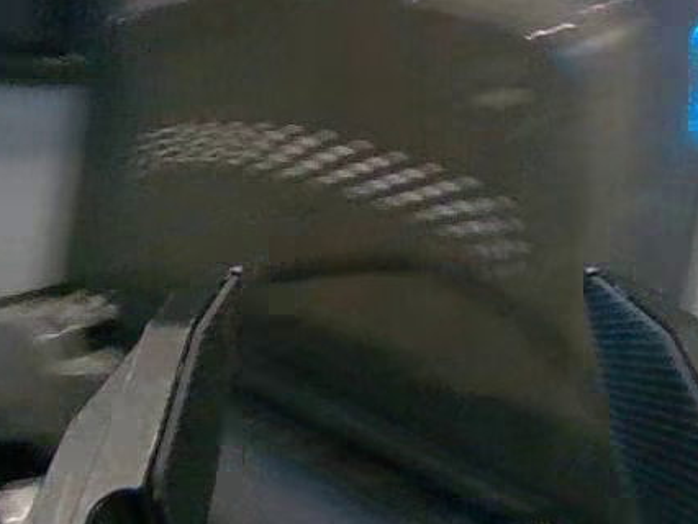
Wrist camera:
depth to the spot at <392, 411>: 0.352 metres
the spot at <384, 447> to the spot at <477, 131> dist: 0.161 metres
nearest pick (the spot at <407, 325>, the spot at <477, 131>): The spot at <477, 131>
